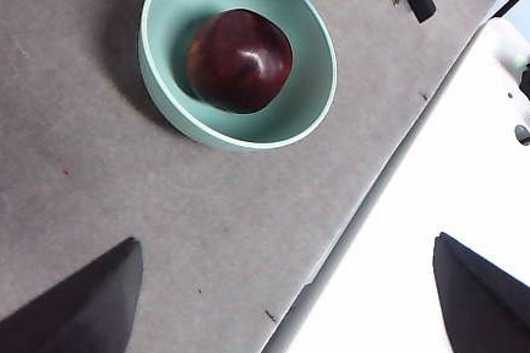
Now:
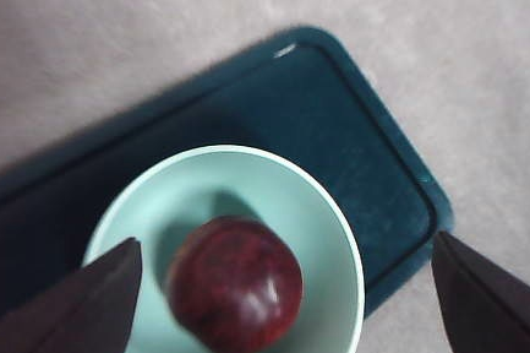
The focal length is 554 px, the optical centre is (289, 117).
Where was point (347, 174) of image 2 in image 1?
out of view
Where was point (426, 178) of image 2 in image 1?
out of view
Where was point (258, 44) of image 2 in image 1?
out of view
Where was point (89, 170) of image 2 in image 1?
out of view
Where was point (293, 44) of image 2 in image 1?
out of view
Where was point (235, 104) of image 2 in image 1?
out of view
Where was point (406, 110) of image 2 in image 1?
out of view
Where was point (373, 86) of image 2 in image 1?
out of view
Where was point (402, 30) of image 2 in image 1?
out of view
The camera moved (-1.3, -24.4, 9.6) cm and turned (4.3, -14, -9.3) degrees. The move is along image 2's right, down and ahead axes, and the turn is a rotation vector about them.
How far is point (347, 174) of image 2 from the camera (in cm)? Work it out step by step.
Same point in image 1: out of view, so can't triangulate
Depth ≈ 33.2 cm
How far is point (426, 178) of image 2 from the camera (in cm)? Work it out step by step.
Same point in image 1: out of view, so can't triangulate
Depth ≈ 34.5 cm
